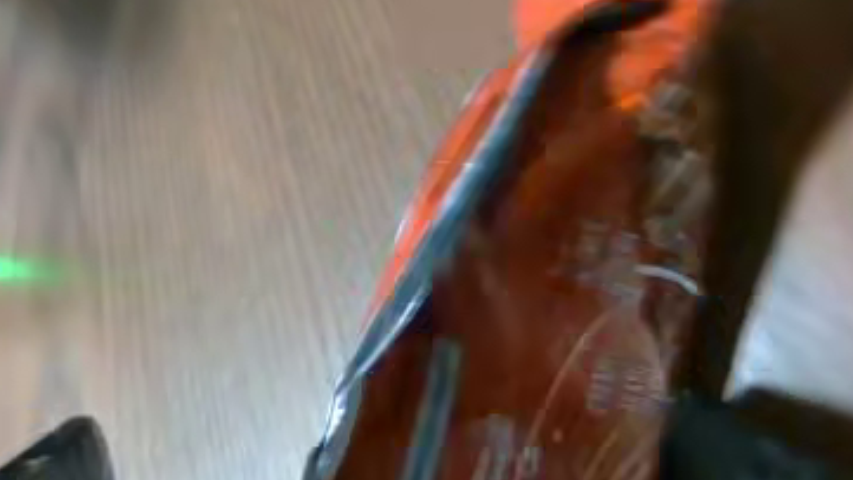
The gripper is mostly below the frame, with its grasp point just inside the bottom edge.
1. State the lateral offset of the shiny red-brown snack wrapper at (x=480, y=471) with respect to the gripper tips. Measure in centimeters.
right by 1.0
